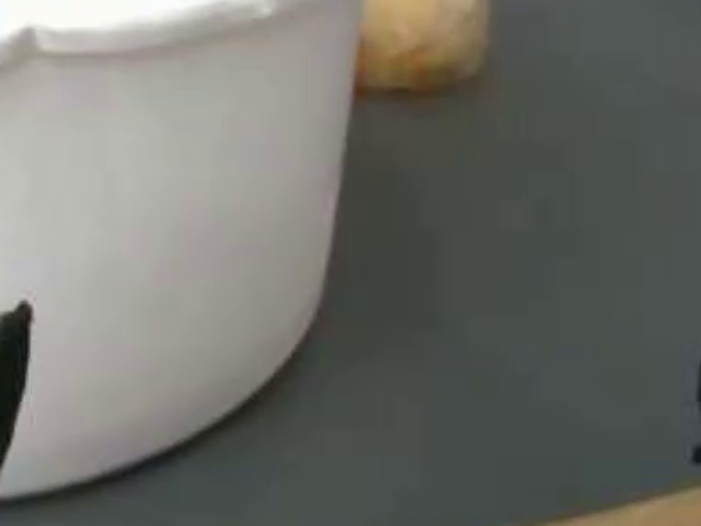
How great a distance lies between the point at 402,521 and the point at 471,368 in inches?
2.25

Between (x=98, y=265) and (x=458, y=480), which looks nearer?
(x=98, y=265)

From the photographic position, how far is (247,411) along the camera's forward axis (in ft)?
0.784

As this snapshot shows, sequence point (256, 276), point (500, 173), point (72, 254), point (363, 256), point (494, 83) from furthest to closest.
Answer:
point (494, 83) → point (500, 173) → point (363, 256) → point (256, 276) → point (72, 254)

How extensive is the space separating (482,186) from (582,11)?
8.59 inches

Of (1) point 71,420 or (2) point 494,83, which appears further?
(2) point 494,83

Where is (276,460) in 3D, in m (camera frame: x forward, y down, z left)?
(0.226, 0.039, 0.020)

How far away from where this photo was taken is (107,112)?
6.74 inches

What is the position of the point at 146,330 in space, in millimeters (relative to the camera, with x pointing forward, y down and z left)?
(201, 12, 48)

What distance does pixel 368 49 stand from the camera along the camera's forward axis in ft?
1.340

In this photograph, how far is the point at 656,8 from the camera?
537 mm

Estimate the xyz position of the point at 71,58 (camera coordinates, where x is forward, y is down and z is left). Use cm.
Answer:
(16.3, -2.9, 5.3)

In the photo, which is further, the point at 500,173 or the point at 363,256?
the point at 500,173

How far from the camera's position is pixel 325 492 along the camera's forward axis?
0.713ft

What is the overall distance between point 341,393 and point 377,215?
0.094m

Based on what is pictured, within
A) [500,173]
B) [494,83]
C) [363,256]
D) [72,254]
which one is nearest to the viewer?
[72,254]

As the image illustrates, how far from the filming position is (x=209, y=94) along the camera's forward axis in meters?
0.184

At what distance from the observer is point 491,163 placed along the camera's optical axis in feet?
1.198

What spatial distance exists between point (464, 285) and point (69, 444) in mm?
140

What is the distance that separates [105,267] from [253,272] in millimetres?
43

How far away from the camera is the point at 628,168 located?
36.3cm

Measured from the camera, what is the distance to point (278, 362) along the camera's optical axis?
9.74 inches

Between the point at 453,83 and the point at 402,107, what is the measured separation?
0.102ft
